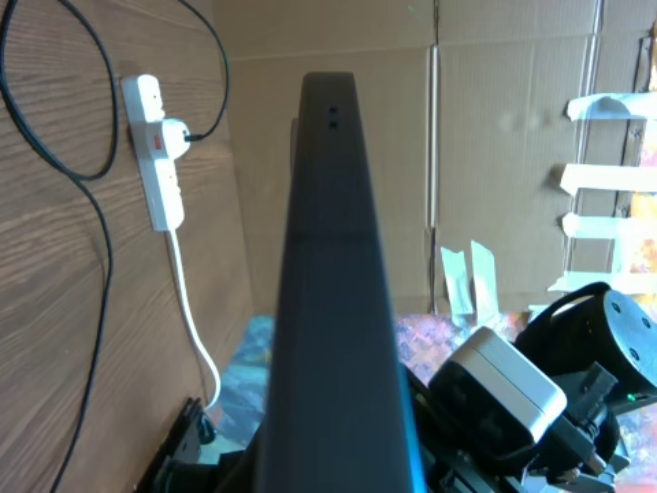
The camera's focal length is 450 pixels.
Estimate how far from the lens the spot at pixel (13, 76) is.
Around 39.1 cm
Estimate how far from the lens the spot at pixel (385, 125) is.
Around 93.3 cm
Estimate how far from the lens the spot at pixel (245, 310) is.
Around 104.4 cm
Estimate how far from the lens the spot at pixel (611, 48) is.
Around 84.9 cm
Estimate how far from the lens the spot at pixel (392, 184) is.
Around 97.0 cm
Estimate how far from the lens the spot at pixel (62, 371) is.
Around 43.8 cm
